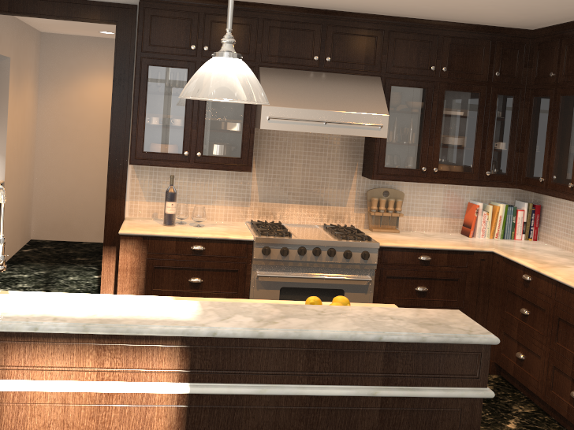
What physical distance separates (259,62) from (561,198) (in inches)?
93.6

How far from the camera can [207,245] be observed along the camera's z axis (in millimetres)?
4925

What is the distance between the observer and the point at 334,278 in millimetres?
5042

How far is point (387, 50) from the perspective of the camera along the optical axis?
5227 millimetres

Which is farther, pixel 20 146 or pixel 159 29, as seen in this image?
pixel 20 146

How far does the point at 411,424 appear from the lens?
2.40 meters

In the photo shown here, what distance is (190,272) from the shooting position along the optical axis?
4.94m

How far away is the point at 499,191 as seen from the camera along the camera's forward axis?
5.86m

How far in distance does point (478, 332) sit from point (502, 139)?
3.42m

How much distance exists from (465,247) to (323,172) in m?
1.24

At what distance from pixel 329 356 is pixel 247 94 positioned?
0.90 meters

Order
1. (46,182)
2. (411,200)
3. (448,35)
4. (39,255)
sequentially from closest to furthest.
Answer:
1. (448,35)
2. (411,200)
3. (39,255)
4. (46,182)

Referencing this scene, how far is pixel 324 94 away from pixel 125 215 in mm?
1803

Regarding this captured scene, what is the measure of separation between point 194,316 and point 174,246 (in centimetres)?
262

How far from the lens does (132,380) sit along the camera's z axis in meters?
2.21

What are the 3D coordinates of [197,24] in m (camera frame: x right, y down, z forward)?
(-0.65, -1.39, 4.98)

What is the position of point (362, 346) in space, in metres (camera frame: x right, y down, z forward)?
(0.25, 0.43, 2.32)

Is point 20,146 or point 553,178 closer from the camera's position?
point 553,178

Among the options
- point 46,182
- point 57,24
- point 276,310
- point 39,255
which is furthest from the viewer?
point 46,182

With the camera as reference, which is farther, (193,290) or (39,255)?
(39,255)

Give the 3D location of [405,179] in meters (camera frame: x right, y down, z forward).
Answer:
(0.92, -0.28, 5.40)

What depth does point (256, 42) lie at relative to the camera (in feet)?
16.6

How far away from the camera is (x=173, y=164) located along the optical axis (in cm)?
510
